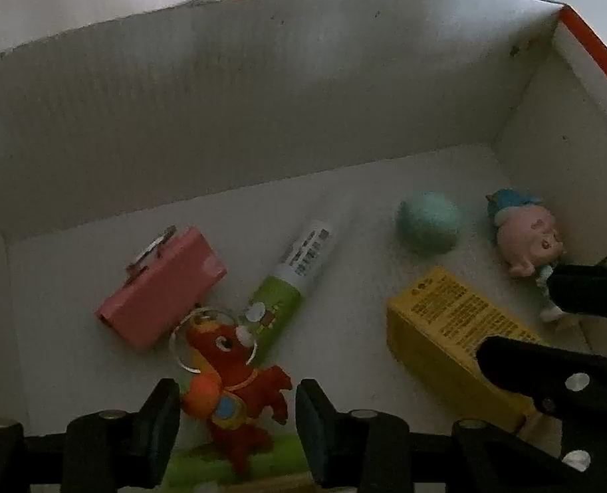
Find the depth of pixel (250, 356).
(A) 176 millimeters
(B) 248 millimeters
A

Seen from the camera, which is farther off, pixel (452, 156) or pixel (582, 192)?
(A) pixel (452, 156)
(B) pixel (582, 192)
A

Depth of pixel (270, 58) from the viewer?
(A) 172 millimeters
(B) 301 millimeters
A

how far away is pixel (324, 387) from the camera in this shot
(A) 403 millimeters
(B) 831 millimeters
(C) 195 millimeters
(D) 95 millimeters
C

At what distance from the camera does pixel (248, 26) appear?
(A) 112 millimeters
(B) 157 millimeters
B

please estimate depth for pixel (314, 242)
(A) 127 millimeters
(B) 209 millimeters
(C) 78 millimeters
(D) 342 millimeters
B

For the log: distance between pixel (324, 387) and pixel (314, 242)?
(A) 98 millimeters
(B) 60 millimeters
B

